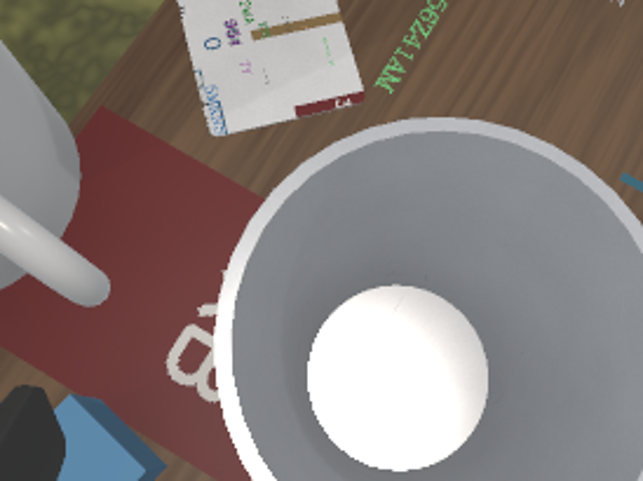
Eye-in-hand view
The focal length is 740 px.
<question>How far apart are the block seen at 95,477 and the card seen at 259,17 in real space, point to point in m? Leave out the unit.</question>
<answer>0.156</answer>
<question>How far are the cup seen at 449,357 and the point at 109,193 from each other in m? Leave out the unit.</question>
<answer>0.120</answer>
<question>Measure the point at 287,50 to the point at 15,36, straight line. In m, please. Leave out the unit.</question>
<answer>0.093</answer>
<question>Check if the card seen at 259,17 is closer to camera than the block seen at 95,477.</question>
<answer>nope</answer>
<question>Figure out whether the point at 303,367 or the point at 242,64 is nearer the camera.</question>
<answer>point at 303,367</answer>
<question>how about the cup seen at 449,357, is it farther than 0.4 meters from the camera</question>
<answer>nope</answer>
<question>Give the depth of the point at 109,193 relative to the camera. In m, please. Leave out the unit.</question>
<answer>0.240</answer>
<question>Please verify whether the lens is less than 0.4 meters from the point at 287,50.</question>
<answer>yep</answer>
